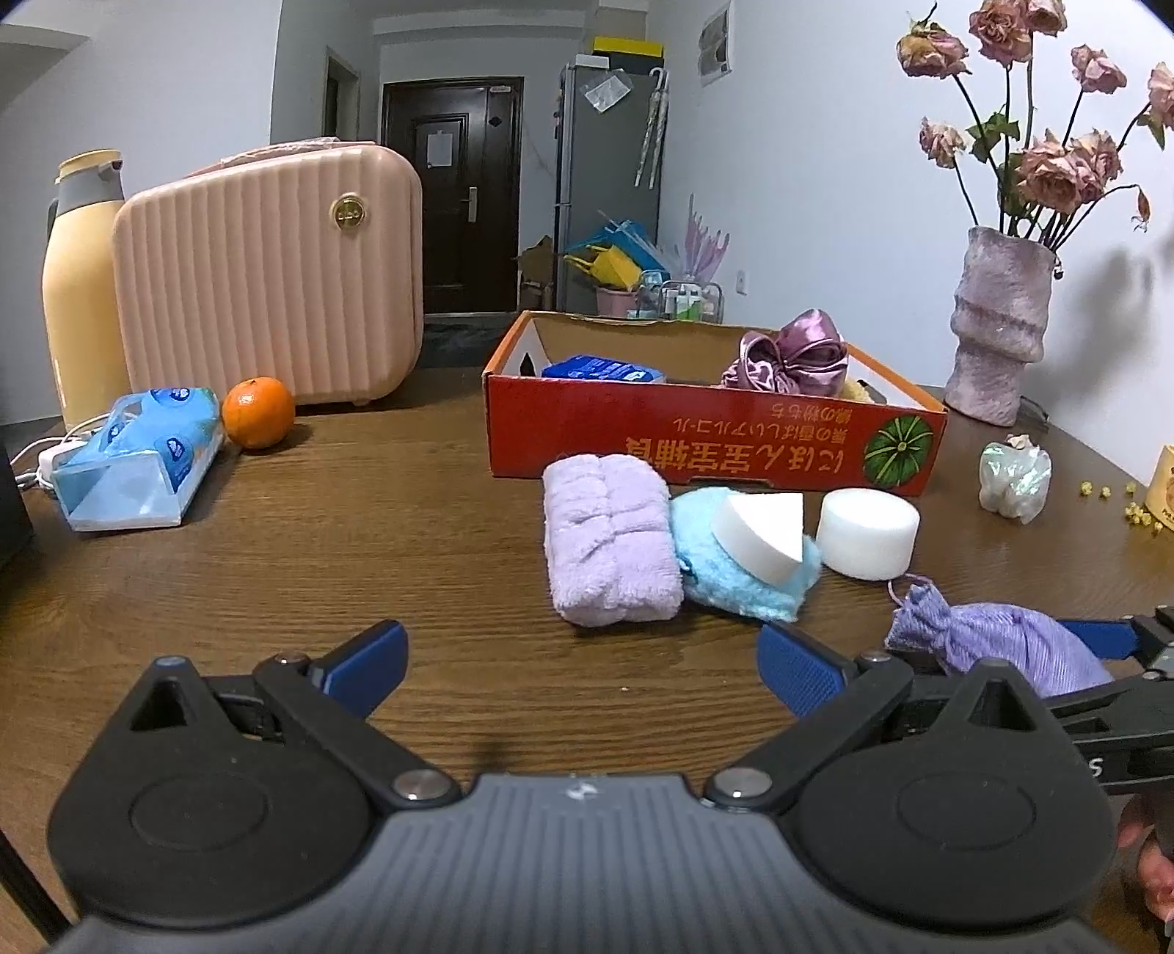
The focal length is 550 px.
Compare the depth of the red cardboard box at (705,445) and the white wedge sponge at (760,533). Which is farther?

It's the red cardboard box.

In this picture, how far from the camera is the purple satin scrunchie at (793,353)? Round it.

It's roughly 37 cm from the lens.

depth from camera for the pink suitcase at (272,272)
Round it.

The camera is 38 cm from the pink suitcase at (272,272).

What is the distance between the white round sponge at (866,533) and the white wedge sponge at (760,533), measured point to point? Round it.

Around 8 cm, point to point.

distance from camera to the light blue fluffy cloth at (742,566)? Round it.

I'd estimate 23 cm.

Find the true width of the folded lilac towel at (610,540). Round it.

Probably around 6 cm.

